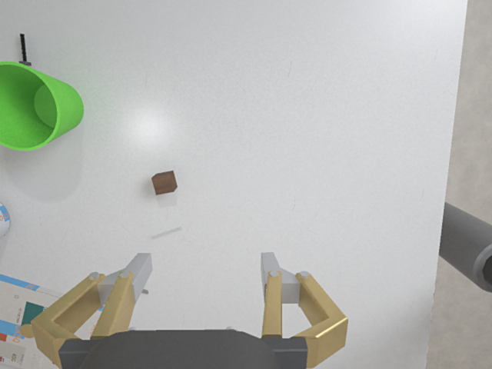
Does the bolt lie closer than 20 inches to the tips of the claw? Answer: Yes.
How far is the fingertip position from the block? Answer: ~9.1 inches.
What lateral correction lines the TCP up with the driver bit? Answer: Left: 3.4 inches.
